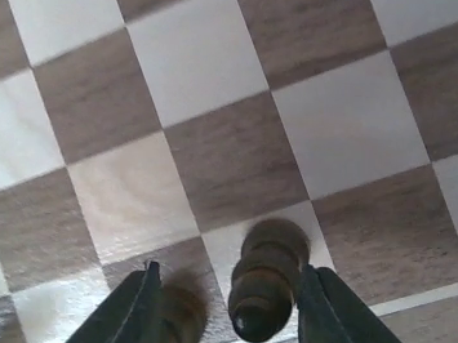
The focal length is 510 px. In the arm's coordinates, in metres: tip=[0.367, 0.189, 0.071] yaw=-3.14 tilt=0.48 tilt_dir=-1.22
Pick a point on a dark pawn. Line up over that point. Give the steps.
Dark pawn: at (276, 246)
Spot straight below the gripper: (243, 268)
Error right in the picture ≈ 0.006 m
Error up in the picture ≈ 0.001 m
Picture right, in the arm's axes = (cos(yaw), sin(yaw)) = (cos(-3.14), sin(-3.14)) = (-1.000, -0.002)
Picture up, in the arm's axes = (-sin(yaw), cos(yaw)) = (0.002, -1.000)
Move = error right · picture right + error up · picture up = 0.006 · (-1.000, -0.002) + 0.001 · (0.002, -1.000) = (-0.006, -0.001) m
New position = tip + move = (0.367, 0.189) + (-0.006, -0.001) = (0.361, 0.188) m
Distance to move = √((-0.006)² + (-0.001)²) = 0.006 m
Already lined up (within 0.02 m)? 0.006 < 0.02, so yes
